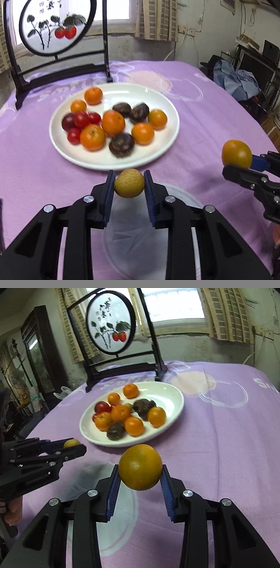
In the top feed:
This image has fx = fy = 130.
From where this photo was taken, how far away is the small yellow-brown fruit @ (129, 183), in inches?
~4.0 inches.
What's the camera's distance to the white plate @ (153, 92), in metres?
~0.312 metres.
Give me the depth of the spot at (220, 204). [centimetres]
~17.1 centimetres.
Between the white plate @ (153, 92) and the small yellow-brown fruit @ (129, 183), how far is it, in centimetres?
~26.2 centimetres.
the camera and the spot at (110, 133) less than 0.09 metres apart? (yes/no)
No.
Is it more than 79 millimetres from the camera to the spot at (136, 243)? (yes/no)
Yes.
